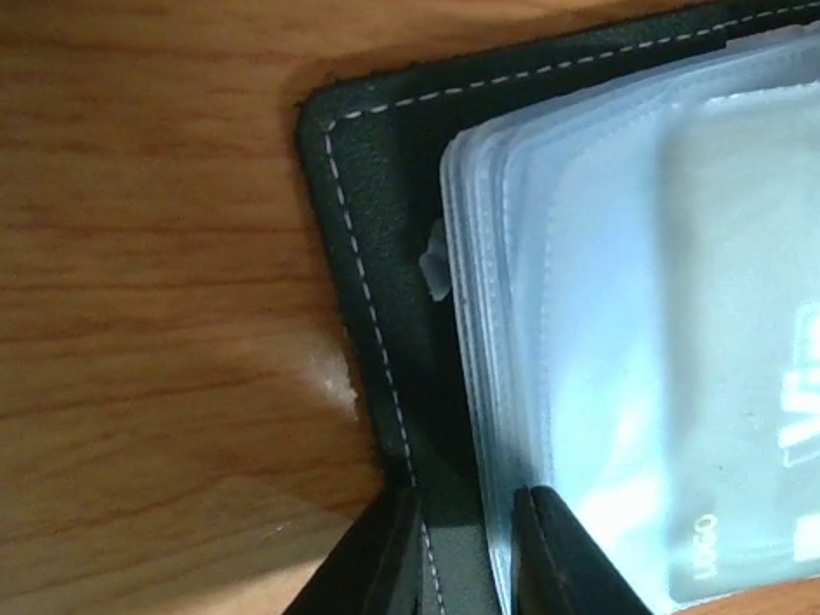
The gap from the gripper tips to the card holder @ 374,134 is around 5.5cm.
